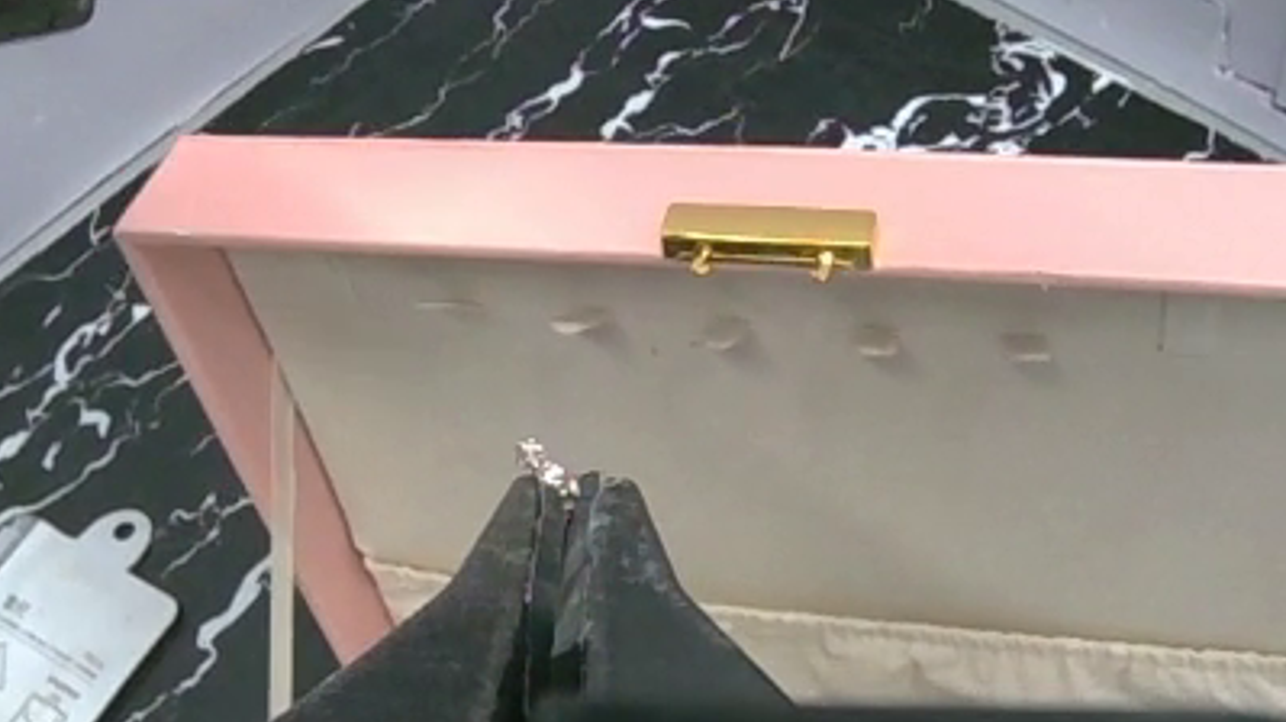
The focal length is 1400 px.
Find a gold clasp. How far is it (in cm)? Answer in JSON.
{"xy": [713, 233], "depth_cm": 21.0}
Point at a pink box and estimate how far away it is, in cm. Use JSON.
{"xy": [1120, 456], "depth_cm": 24.3}
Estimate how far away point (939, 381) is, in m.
0.240
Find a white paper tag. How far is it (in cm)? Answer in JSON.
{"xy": [46, 633], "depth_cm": 47.7}
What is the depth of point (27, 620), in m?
0.481
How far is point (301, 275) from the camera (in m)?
0.256
